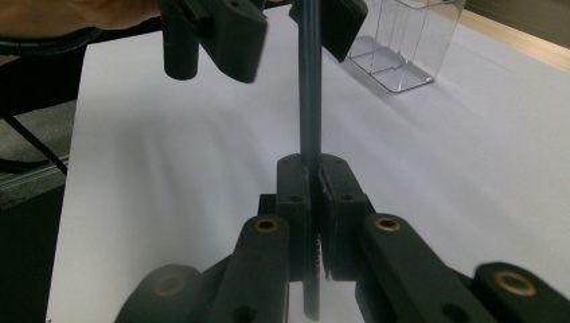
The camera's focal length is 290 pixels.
1. I want to know how far point (58, 298) is from the camera. Give it in centimeters. Return JSON.
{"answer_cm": 18.1}
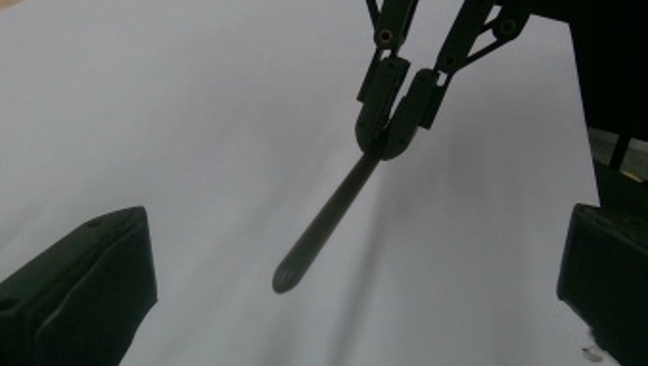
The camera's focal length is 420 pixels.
2. I want to know how far point (416, 160) is from the camera. Give it in centimeters. Return JSON.
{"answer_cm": 28.9}
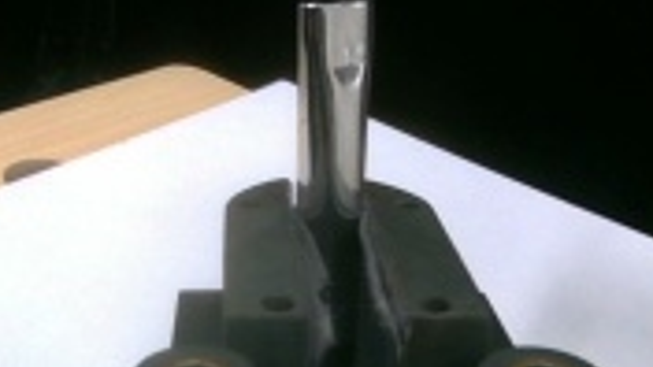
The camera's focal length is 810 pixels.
3. I want to know how far point (651, 346) is from the camera. Give it in centimeters. Return JSON.
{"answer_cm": 45.5}
